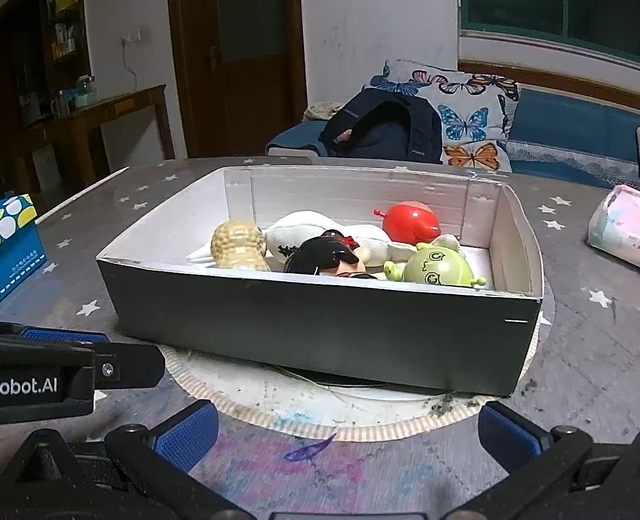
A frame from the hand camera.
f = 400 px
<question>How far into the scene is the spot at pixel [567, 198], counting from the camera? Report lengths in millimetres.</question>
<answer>Roughly 479 mm from the viewpoint.</answer>
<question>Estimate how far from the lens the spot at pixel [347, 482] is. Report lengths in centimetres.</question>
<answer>Maybe 17.6 cm.</answer>
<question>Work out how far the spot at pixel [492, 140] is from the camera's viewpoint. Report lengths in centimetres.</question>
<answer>The depth is 150.4 cm.</answer>
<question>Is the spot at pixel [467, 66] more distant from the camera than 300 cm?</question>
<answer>No</answer>
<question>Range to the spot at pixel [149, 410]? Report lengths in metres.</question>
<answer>0.225 m from the camera.</answer>
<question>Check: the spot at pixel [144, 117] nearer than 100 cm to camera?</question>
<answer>No</answer>
